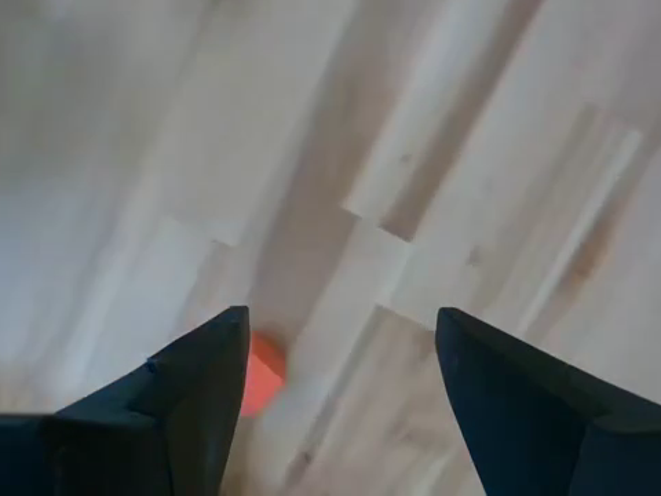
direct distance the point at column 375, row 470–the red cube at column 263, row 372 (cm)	10.8
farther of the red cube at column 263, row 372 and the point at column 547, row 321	point at column 547, row 321
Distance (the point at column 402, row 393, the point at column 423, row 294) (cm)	6.3
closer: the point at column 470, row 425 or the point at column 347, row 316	point at column 470, row 425
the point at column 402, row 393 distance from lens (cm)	27.3
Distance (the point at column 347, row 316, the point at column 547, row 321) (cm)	12.0
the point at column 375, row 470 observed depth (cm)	28.0
